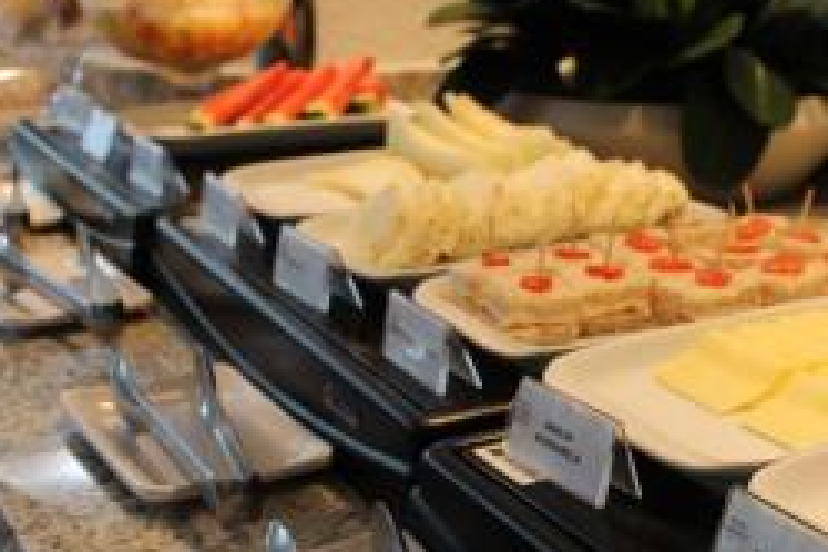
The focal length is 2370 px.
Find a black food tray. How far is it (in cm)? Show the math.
Pixel: (317, 364)
Edges: (154, 261), (473, 430)
Size in pixels = sqrt((473 - 154)**2 + (430 - 261)**2) = 361 px
Actual size ~ 23.4 cm
Depth = focal length * actual size / size in pixels = 2370 * 23.4 / 361 = 153.6 cm
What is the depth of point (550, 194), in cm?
169.5
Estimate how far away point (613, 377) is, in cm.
145.0
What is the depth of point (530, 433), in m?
1.311
